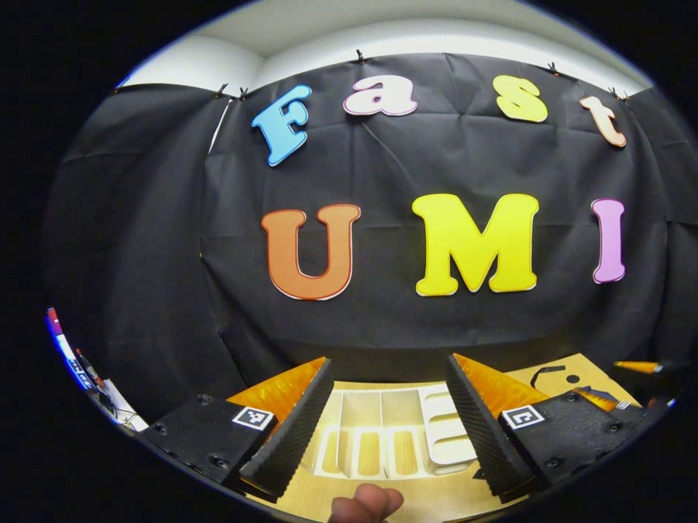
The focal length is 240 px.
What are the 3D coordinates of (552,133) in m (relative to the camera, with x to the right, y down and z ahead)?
(0.528, -0.417, 0.345)

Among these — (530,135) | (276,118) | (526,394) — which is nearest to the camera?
(526,394)

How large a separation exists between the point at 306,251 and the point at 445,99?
23.39 inches

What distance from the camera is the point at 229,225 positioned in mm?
614

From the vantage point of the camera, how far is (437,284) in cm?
50.8

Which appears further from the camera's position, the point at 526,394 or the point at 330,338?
the point at 330,338

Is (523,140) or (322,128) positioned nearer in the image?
(523,140)

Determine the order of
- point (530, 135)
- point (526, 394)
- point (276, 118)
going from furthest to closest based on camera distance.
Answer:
point (276, 118) → point (530, 135) → point (526, 394)

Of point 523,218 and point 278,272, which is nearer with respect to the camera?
point 523,218

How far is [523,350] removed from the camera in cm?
49.4

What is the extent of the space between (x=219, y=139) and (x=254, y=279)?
0.561m

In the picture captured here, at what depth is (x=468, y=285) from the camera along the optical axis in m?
0.490

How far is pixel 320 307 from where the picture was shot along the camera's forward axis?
23.44 inches

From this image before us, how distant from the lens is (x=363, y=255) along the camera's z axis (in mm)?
544

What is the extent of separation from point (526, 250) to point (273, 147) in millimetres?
764

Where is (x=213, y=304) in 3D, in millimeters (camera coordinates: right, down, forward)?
(-441, 150, 638)

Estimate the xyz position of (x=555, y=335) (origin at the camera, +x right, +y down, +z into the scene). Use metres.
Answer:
(0.608, 0.259, 0.450)

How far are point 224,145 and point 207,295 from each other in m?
0.547

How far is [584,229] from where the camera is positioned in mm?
370

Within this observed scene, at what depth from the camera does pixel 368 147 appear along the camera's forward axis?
509 mm

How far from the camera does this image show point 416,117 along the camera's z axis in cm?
45.6

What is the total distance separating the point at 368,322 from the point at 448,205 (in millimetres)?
380

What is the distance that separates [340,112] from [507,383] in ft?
2.298
